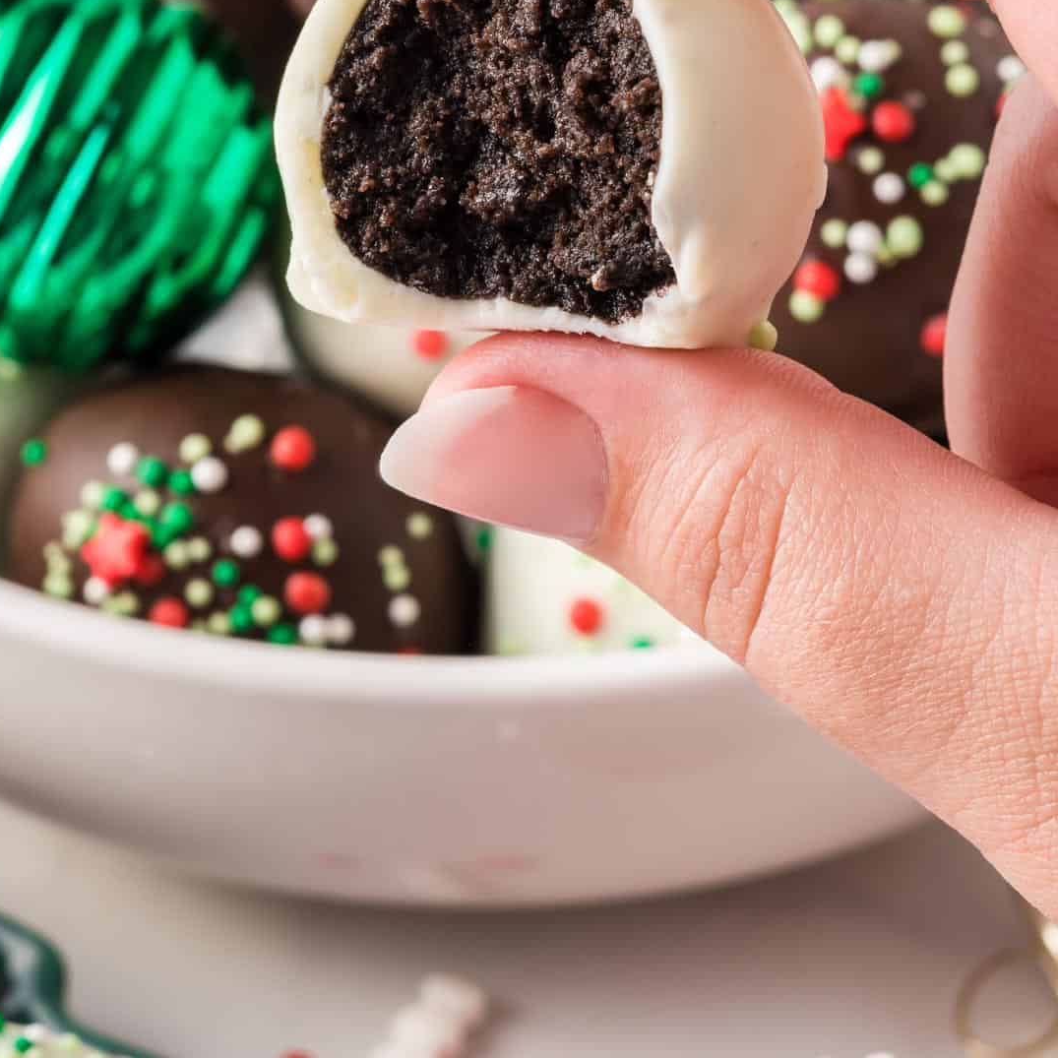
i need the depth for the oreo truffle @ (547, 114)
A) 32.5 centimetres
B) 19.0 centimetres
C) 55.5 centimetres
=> B
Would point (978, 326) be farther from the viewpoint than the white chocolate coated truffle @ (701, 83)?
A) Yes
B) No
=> A
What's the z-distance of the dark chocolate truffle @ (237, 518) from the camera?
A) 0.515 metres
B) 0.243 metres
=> B
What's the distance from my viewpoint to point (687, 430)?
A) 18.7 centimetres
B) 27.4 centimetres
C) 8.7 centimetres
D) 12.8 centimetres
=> A
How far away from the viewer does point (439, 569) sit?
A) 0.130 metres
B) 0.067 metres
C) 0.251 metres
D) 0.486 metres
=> C
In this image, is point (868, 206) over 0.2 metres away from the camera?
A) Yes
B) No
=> A
